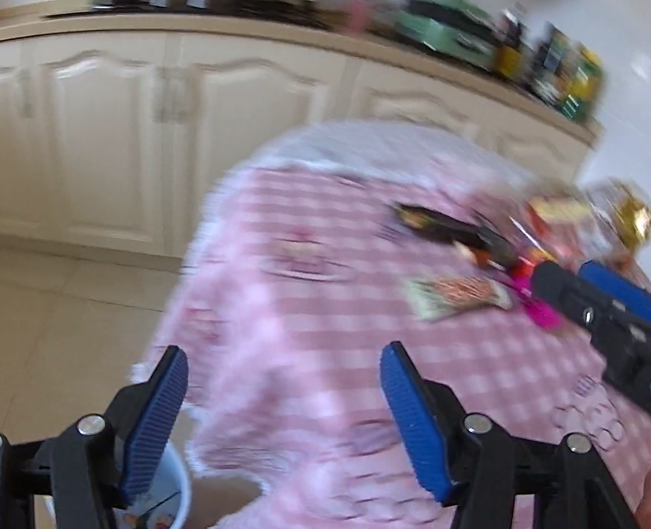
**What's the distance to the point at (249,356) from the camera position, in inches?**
About 8.5in from the camera.

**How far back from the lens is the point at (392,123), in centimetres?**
It's 51.8cm away.

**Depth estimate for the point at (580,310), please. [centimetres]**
12.9cm or so.

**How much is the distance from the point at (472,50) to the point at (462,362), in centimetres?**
Approximately 95.4cm.

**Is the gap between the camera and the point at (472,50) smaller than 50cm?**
no

